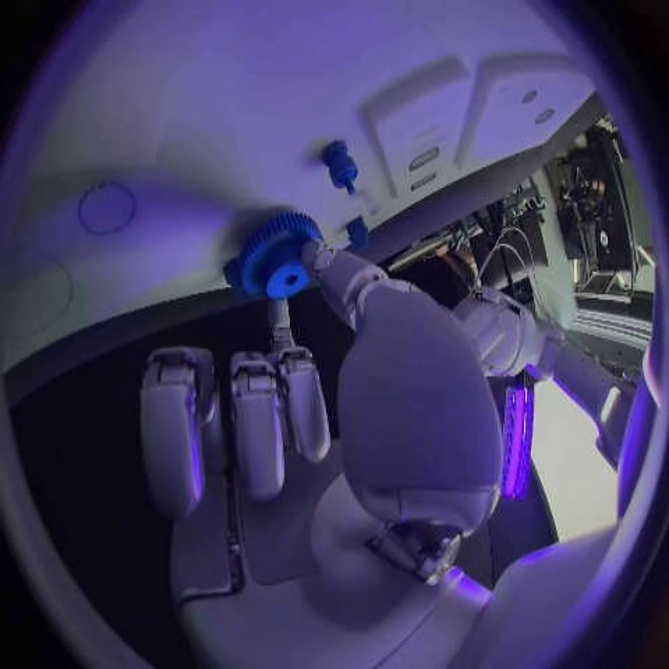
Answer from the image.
1. closer to camera: the point at x=347, y=198 or the point at x=225, y=243? Use a full sentence.
Out of the point at x=347, y=198 and the point at x=225, y=243, closest to the camera is the point at x=225, y=243.
2. Looking at this photo, what's the depth of the point at x=300, y=197? Use a full sentence.
Relative to the camera, the point at x=300, y=197 sits at a depth of 10.4 centimeters.
3. I need the actual distance from the point at x=165, y=264 to the point at x=347, y=198, not the on-screen one. Use a full sentence.
The distance separating the point at x=165, y=264 and the point at x=347, y=198 is roughly 13.0 centimeters.
4. Between the point at x=411, y=155 and the point at x=378, y=216, which is at greater depth? Use a full sentence.
Comparing how far the point at x=411, y=155 and the point at x=378, y=216 are from the camera, the farther is the point at x=378, y=216.
5. Tell me how far into the scene the point at x=331, y=236 sits, measured from the camera. Use a full sentence.
The z-distance from the camera to the point at x=331, y=236 is 19.1 centimeters.
